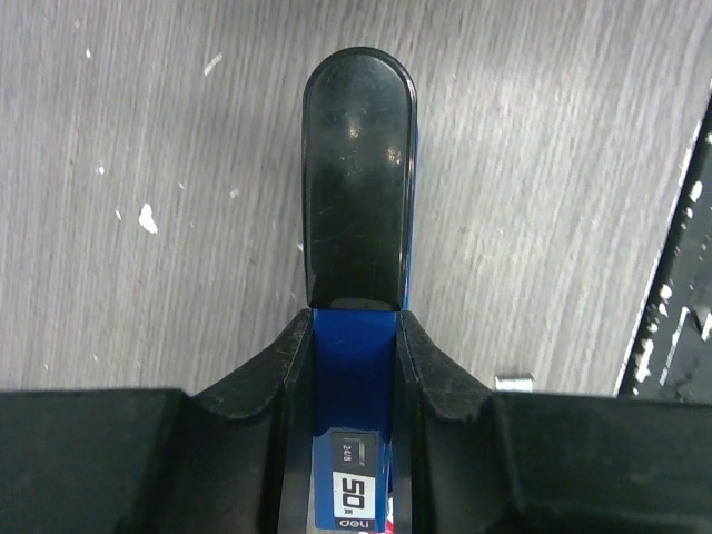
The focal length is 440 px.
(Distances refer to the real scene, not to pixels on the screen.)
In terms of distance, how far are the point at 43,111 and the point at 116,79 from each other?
1.32 inches

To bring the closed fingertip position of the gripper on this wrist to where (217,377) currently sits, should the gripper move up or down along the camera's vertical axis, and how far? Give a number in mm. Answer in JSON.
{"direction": "down", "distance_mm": 27}

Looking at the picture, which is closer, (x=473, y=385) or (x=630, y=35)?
(x=473, y=385)

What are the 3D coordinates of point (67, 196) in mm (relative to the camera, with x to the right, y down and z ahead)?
(-117, -29, 175)

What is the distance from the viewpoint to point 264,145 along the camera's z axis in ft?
0.541

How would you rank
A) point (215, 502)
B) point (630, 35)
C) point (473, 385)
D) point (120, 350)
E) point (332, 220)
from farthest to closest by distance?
1. point (120, 350)
2. point (630, 35)
3. point (332, 220)
4. point (473, 385)
5. point (215, 502)

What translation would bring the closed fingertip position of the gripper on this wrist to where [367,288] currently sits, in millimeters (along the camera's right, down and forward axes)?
(5, -12, -40)

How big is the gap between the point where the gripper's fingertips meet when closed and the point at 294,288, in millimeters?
31

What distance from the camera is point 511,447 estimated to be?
0.036 metres

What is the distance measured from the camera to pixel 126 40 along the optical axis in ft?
0.545

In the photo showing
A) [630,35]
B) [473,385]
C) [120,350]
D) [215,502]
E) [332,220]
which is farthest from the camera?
[120,350]

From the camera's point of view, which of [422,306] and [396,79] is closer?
[396,79]

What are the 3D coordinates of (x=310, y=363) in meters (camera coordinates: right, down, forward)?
(-0.012, 0.025, 0.113)

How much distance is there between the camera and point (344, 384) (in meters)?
0.118

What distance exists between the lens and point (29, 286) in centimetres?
18.1

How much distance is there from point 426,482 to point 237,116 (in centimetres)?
14.6

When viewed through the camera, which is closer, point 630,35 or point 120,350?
point 630,35

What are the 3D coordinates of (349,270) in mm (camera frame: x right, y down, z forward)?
(-2, 1, 108)

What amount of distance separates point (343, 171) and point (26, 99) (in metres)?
0.154

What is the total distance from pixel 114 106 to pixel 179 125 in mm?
28

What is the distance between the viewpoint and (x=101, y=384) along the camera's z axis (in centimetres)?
18.2

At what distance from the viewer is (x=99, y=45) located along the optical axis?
0.549 feet

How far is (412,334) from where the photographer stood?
0.383 ft

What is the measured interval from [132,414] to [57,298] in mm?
181

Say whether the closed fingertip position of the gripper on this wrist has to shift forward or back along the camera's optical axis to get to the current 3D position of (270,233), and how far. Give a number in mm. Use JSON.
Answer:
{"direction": "forward", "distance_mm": 19}

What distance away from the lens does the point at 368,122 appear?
0.099 m
